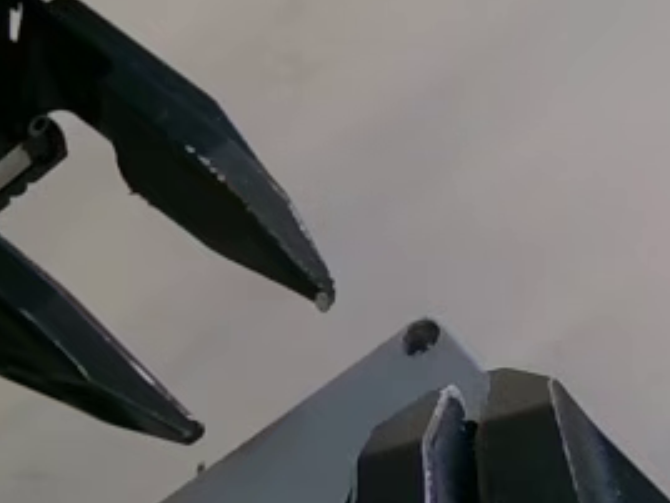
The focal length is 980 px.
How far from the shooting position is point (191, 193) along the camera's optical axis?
18.7 cm

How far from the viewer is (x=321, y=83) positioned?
0.41 m

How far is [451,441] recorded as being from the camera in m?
0.08

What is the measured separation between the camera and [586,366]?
0.23 metres

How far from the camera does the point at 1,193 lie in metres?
0.19

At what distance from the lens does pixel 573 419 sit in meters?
0.08

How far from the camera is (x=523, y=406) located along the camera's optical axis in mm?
78

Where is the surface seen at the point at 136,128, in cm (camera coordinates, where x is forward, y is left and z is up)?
(18.3, 3.6, 2.2)

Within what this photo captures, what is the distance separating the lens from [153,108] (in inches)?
7.08

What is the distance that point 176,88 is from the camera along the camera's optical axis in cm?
18.7

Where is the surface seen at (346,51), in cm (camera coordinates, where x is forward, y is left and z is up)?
(42.0, -0.5, 8.2)

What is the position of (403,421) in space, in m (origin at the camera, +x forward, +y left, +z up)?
(0.086, -0.006, -0.015)
